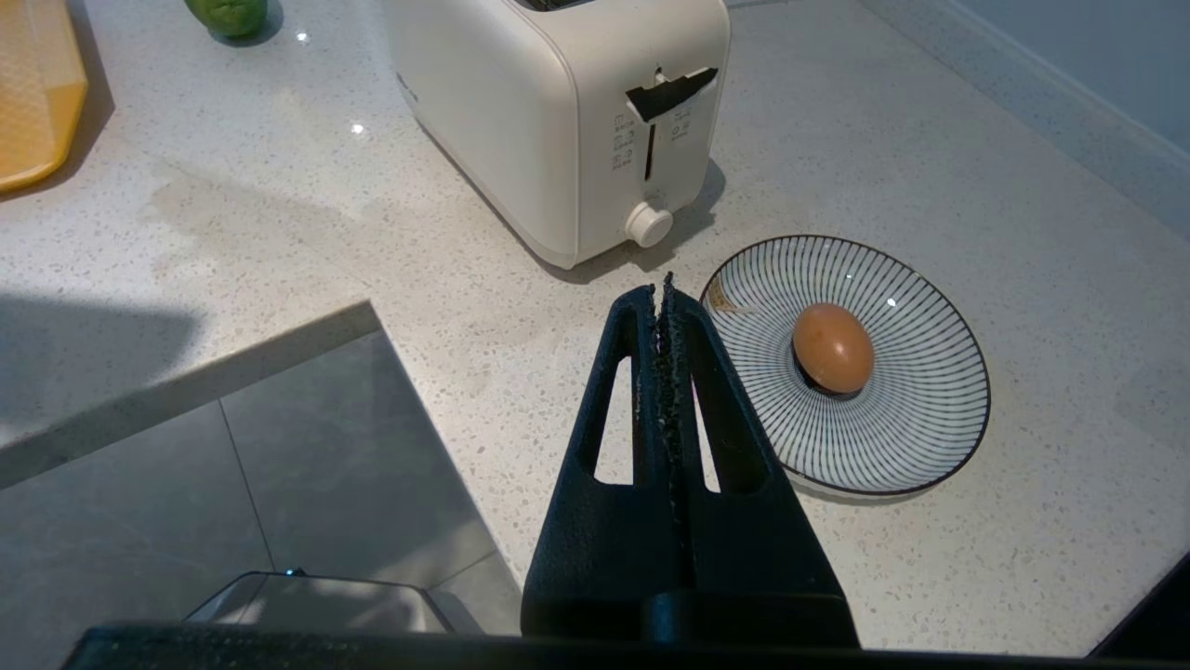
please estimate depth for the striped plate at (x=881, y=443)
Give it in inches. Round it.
Looks like 14in.

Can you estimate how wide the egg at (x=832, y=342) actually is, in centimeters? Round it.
6cm, roughly.

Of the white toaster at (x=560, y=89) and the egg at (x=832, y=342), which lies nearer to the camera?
Pretty sure it's the white toaster.

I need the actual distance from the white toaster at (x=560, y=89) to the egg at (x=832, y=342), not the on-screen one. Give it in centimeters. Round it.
Roughly 21cm in a straight line.

